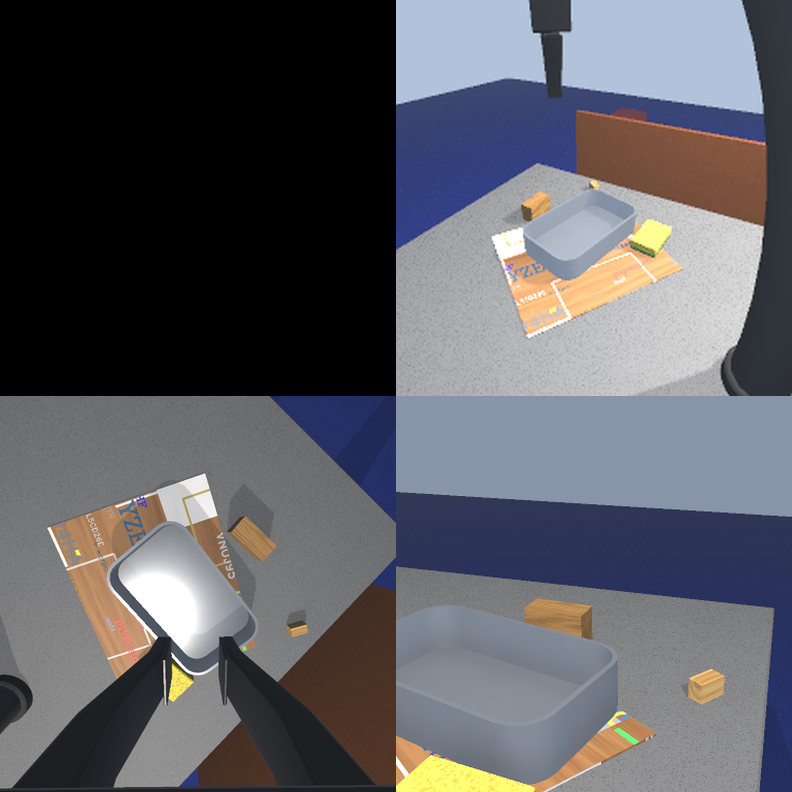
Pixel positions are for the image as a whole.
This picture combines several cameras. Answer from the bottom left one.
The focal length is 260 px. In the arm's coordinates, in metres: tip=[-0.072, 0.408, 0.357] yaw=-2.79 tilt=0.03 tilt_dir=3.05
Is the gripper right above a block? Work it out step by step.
Block: at (252, 538)
Going straight down, the gripper lands at: (190, 571)
Offset right in the picture: about 0.094 m
Offset up in the picture: about 0.056 m
Picture right, in the arm's axes = (cos(yaw), sin(yaw)) = (cos(-2.79), sin(-2.79)) = (-0.939, -0.344)
Picture up, in the arm's axes = (-sin(yaw), cos(yaw)) = (0.344, -0.939)
Move = offset right * picture right + offset up * picture up = 0.094 * (-0.939, -0.344) + 0.056 * (0.344, -0.939) = (-0.069, -0.085) m
Target = tip + move = (-0.072, 0.408) + (-0.069, -0.085) = (-0.141, 0.323) m
Distance to move = sqrt((-0.069)^2 + (-0.085)^2) = 0.109 m
Lined up (within 0.02 m)? 0.109 >= 0.02, so no
